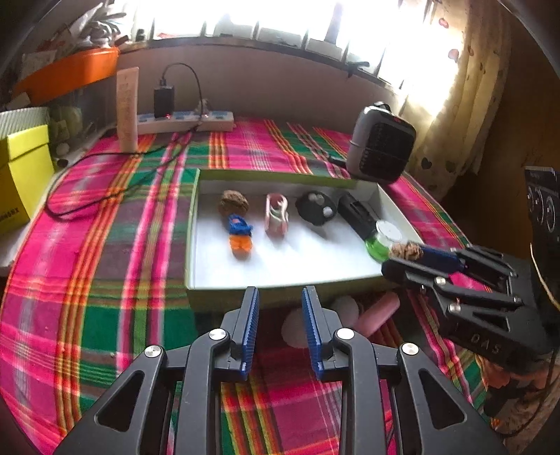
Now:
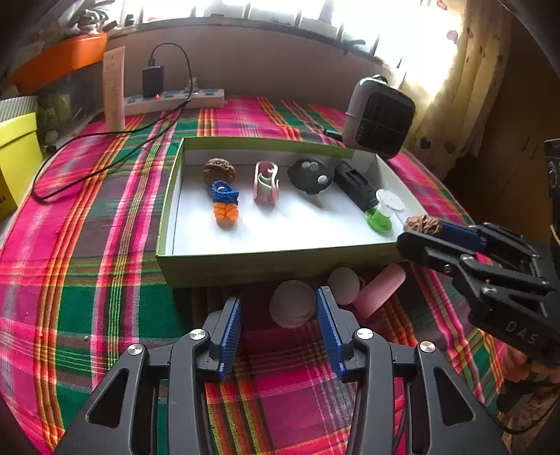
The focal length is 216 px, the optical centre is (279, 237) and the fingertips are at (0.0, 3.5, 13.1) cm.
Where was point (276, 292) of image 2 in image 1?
[287, 318]
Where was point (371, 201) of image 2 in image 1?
[372, 231]
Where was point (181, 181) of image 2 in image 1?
[197, 210]
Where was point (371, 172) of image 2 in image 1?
[373, 201]
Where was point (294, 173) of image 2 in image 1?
[301, 206]
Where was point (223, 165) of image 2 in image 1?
[238, 199]
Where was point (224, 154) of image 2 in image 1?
[237, 185]
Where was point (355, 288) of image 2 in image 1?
[355, 314]
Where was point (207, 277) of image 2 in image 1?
[228, 304]
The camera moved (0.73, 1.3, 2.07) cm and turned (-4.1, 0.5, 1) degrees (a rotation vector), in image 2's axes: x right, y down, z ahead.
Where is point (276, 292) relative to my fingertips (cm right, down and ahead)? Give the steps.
Same point in image 1: (287, 318)
Lens distortion: too large to triangulate
Depth by eye ≈ 12.6 cm
Right of the camera = (x − centre x) × depth ÷ focal length = (276 − 279) × 12.6 ÷ 216 = -0.2 cm
Down from the camera = (y − centre y) × depth ÷ focal length = (292 − 237) × 12.6 ÷ 216 = 3.2 cm
From the fingertips = (right, down, depth) − fingertips = (-0.2, 3.2, 12.6) − (0.0, 3.5, 13.1) = (-0.2, -0.3, -0.5) cm
Is that point where the fingertips would close? yes
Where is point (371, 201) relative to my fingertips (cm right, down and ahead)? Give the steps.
Same point in image 1: (372, 231)
Lens distortion: too large to triangulate
Depth by eye ≈ 21.0 cm
Right of the camera ≈ 9.6 cm
Down from the camera ≈ -3.8 cm
From the fingertips = (right, down, depth) − fingertips = (9.6, -3.8, 21.0) − (0.0, 3.5, 13.1) = (9.6, -7.3, 7.9) cm
Is that point where the fingertips would close? no
